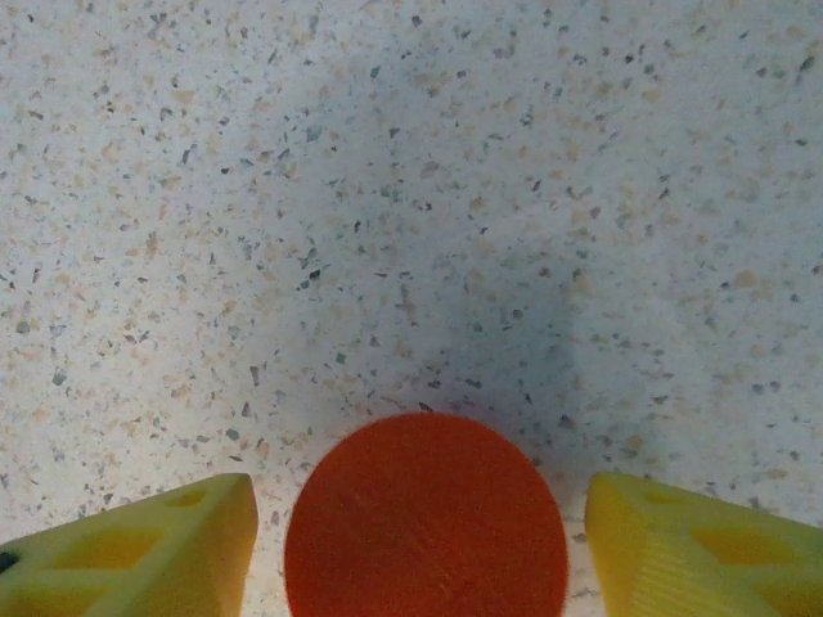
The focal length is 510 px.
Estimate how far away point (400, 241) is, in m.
0.11
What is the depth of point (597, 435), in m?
0.11
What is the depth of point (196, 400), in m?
0.12
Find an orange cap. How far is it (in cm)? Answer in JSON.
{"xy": [425, 513], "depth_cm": 8.7}
